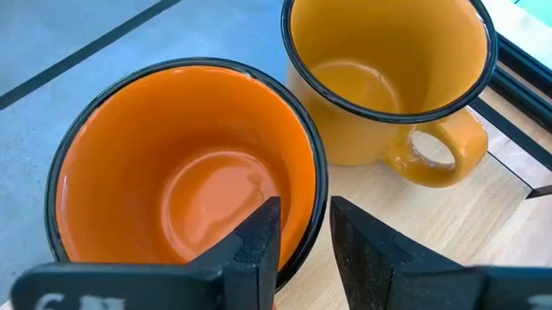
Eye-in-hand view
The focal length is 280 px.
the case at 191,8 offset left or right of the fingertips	Not in this picture
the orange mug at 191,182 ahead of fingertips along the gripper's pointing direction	4.6 centimeters
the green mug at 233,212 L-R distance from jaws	Not found
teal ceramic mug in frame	No
